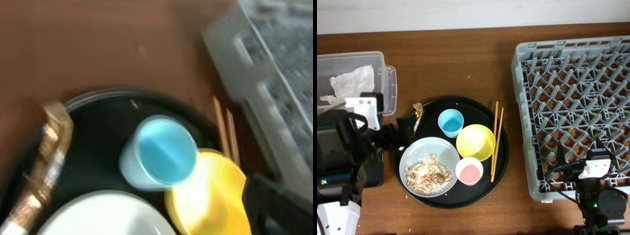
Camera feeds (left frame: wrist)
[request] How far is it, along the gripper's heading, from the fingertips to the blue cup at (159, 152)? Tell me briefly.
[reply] Close to 20.2 cm.
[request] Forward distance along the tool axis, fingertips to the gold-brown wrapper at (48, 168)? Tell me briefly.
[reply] Still 15.3 cm.
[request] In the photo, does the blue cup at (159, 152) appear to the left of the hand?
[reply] no
